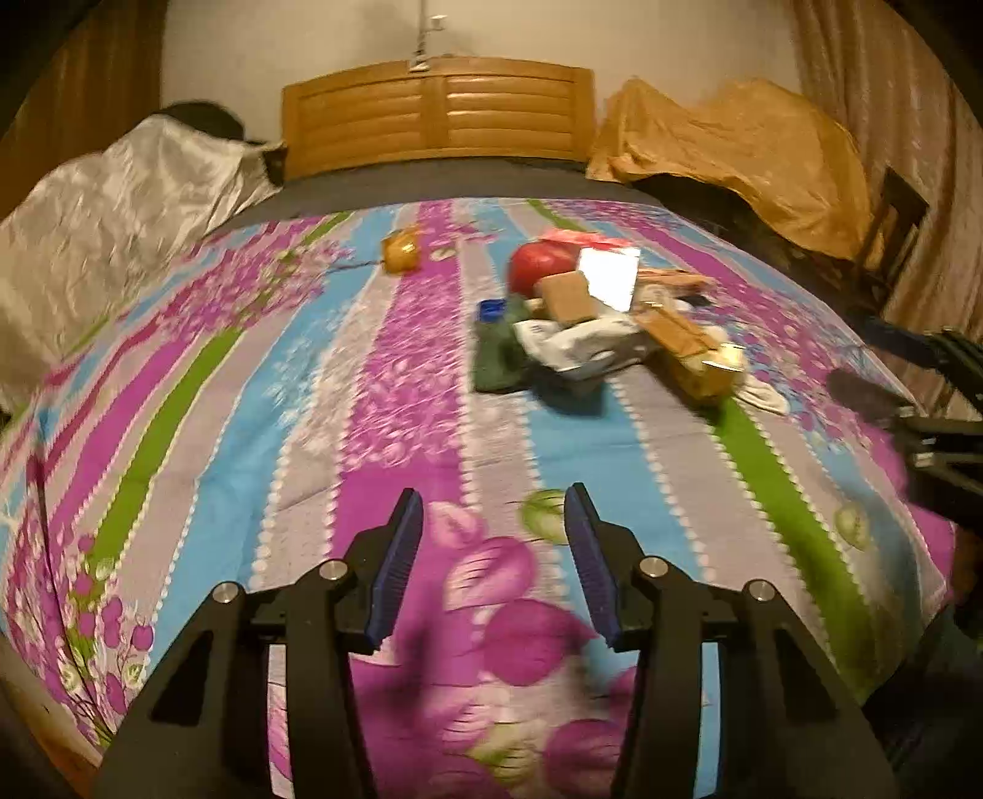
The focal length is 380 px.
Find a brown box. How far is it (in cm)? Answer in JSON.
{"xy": [568, 295], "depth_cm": 27.7}
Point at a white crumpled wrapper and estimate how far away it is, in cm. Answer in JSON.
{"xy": [583, 344], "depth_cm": 24.8}
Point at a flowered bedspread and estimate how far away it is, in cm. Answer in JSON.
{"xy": [399, 393], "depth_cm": 26.2}
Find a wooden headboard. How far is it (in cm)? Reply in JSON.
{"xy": [439, 114], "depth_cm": 134.2}
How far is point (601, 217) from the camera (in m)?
0.729
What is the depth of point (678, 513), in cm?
19.0
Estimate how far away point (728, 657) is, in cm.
5.3
